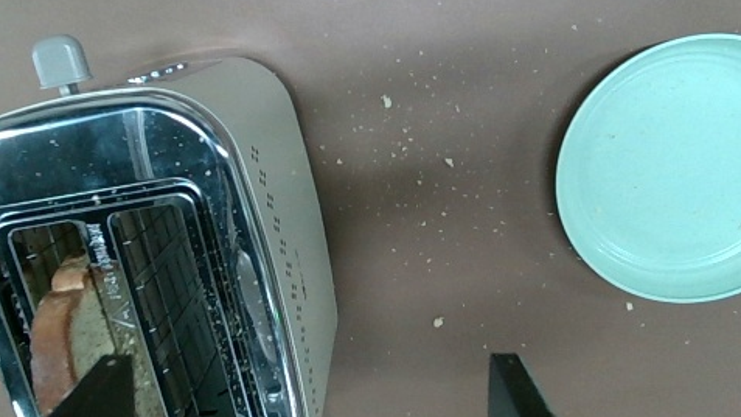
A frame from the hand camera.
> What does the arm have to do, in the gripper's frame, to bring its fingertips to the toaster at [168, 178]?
left: 2.9 inches; up: 1.3 inches; forward: 4.6 inches
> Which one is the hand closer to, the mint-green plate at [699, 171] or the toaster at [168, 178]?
the toaster
